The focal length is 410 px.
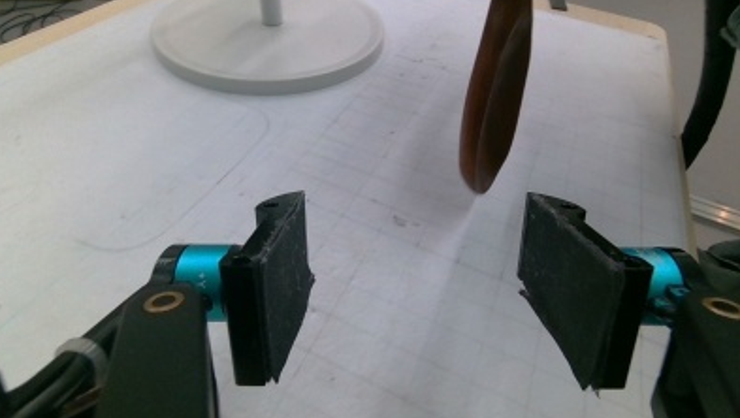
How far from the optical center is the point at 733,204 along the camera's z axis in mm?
1247

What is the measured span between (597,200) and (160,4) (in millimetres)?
444

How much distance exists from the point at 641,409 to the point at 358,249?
149 millimetres

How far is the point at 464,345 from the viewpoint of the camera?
0.632 ft

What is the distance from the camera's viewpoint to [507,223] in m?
0.245

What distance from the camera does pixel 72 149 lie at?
0.264 meters

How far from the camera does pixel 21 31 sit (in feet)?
5.324

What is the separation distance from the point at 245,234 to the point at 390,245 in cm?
8.1

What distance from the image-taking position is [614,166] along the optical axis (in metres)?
0.289

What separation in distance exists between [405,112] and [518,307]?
173mm

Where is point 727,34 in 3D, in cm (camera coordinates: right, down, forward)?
(23.4, -11.4, 26.0)

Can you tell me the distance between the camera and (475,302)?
0.683 ft

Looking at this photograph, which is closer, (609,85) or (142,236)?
(142,236)

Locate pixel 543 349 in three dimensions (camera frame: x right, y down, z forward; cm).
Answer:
(8.3, 6.7, 19.4)

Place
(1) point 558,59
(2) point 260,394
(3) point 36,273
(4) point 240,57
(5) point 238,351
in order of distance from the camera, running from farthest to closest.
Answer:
(1) point 558,59, (4) point 240,57, (3) point 36,273, (2) point 260,394, (5) point 238,351

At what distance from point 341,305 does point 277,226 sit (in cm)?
12.6

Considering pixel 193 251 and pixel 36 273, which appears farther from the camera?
pixel 36 273

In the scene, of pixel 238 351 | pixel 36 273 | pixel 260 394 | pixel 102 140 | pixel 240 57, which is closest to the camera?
pixel 238 351

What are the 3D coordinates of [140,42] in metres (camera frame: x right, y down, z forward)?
(-0.204, -0.148, 0.360)

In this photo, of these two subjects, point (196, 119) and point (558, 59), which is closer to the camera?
point (196, 119)

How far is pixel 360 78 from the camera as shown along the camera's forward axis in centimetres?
34.3

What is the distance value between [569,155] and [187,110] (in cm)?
28.1

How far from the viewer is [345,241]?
0.228 meters
